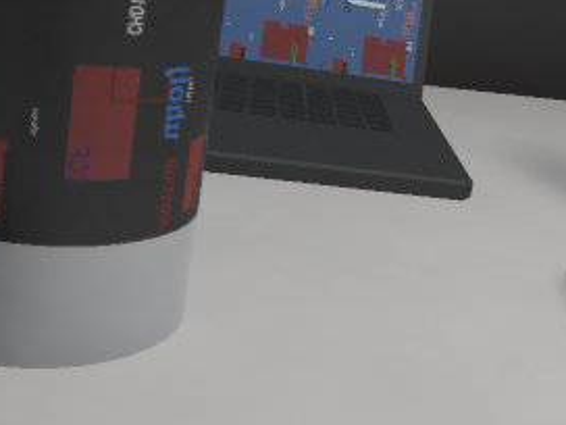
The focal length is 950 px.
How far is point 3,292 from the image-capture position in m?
0.315

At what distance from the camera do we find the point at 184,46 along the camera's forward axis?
307 millimetres

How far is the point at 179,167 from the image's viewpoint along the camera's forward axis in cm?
32.4

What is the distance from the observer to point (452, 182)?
1.744ft

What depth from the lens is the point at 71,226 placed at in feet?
1.014

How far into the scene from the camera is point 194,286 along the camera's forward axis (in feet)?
1.284

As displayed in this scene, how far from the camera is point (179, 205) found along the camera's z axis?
1.085 feet
